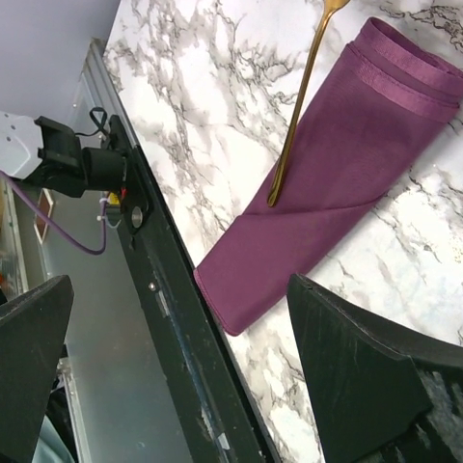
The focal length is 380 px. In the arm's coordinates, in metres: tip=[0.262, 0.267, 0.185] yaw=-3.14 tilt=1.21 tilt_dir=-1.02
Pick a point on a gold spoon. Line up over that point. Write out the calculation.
Gold spoon: pixel (280, 174)
Where the gripper would land: (395, 268)
Error right in the picture ~ -0.080 m
Error up in the picture ~ 0.074 m
Picture right, in the arm's axes = (cos(yaw), sin(yaw)) = (cos(-3.14), sin(-3.14)) = (-1.000, -0.002)
Picture up, in the arm's axes = (-sin(yaw), cos(yaw)) = (0.002, -1.000)
Move = error right * picture right + error up * picture up = -0.080 * (-1.000, -0.002) + 0.074 * (0.002, -1.000) = (0.080, -0.074) m
New position = tip + move = (0.262, 0.267) + (0.080, -0.074) = (0.342, 0.193) m
Distance to move = sqrt(0.080**2 + (-0.074)**2) = 0.109 m
Already lined up (within 0.02 m)? 0.109 >= 0.02, so no
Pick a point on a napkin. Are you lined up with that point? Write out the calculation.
Napkin: pixel (389, 95)
Where the gripper would land: (395, 268)
Error right in the picture ~ 0.019 m
Error up in the picture ~ 0.101 m
Picture right, in the arm's axes = (cos(yaw), sin(yaw)) = (cos(-3.14), sin(-3.14)) = (-1.000, -0.002)
Picture up, in the arm's axes = (-sin(yaw), cos(yaw)) = (0.002, -1.000)
Move = error right * picture right + error up * picture up = 0.019 * (-1.000, -0.002) + 0.101 * (0.002, -1.000) = (-0.019, -0.101) m
New position = tip + move = (0.262, 0.267) + (-0.019, -0.101) = (0.243, 0.166) m
Distance to move = sqrt((-0.019)**2 + (-0.101)**2) = 0.103 m
Lined up (within 0.02 m)? 0.103 >= 0.02, so no
